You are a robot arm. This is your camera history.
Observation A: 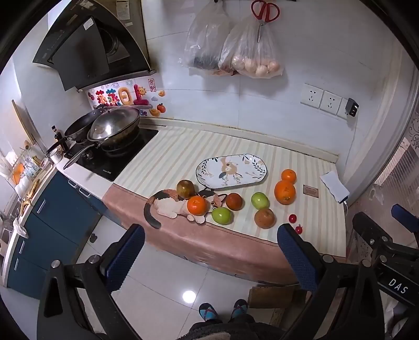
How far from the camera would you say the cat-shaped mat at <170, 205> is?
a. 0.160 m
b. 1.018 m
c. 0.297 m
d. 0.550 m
d
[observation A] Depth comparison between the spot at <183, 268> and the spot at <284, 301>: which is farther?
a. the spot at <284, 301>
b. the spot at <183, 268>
b
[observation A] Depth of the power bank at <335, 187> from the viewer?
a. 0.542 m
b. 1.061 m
a
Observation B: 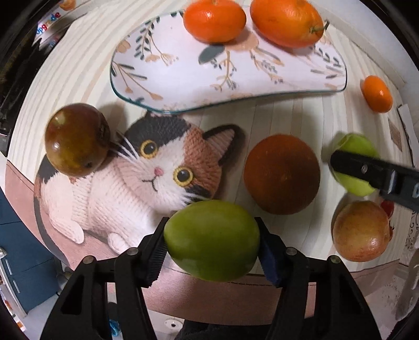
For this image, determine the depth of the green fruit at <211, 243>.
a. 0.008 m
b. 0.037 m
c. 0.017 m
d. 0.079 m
d
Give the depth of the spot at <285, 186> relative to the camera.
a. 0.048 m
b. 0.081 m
b
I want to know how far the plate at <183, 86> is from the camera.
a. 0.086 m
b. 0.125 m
b
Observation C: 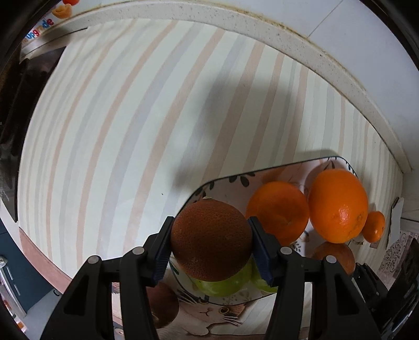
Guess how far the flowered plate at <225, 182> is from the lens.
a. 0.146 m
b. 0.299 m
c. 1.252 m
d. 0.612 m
a
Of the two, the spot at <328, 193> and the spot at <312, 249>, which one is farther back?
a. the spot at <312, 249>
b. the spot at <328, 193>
a
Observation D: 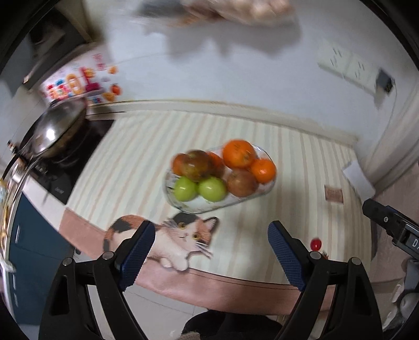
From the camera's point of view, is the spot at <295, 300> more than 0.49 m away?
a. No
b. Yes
a
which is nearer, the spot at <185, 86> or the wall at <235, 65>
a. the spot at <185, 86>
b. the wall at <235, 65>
b
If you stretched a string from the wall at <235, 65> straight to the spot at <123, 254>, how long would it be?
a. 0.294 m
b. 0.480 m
b
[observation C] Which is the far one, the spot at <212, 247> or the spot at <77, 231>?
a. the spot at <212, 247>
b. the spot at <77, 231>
b
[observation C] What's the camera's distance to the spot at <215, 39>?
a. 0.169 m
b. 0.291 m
a
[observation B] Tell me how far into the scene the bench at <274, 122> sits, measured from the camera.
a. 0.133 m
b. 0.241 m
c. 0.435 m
a
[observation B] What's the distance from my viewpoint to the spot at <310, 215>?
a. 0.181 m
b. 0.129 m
b
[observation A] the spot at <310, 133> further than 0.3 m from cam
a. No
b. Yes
b
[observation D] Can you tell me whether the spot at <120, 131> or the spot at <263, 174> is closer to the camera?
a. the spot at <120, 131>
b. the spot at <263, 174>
b
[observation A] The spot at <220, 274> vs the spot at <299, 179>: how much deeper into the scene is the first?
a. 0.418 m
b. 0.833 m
a
